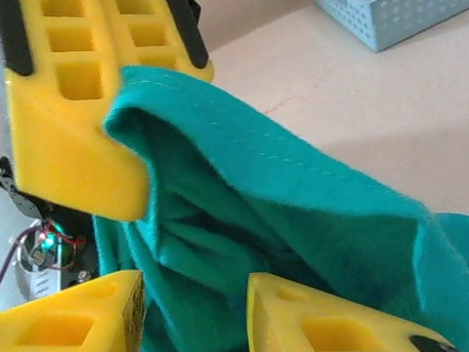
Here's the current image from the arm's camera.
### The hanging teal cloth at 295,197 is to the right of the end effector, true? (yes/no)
yes

